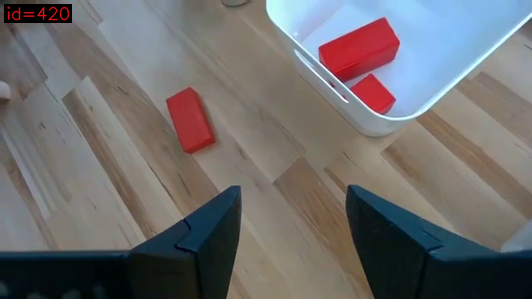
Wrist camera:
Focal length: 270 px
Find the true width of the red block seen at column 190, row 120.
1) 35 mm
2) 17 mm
1

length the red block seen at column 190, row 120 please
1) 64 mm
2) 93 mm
1

